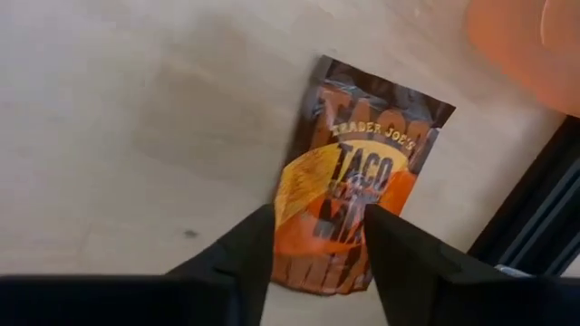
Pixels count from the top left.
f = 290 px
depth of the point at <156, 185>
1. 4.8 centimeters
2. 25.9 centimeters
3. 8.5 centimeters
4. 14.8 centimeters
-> 4. 14.8 centimeters
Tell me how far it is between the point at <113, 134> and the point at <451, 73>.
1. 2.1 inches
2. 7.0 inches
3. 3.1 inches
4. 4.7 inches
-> 2. 7.0 inches
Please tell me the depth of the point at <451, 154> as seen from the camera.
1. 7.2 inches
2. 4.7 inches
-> 1. 7.2 inches
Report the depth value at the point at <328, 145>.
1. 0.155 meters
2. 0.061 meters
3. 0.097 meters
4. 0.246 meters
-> 1. 0.155 meters
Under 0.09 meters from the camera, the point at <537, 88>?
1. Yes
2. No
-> 2. No
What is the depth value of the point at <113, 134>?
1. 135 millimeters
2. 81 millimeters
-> 1. 135 millimeters
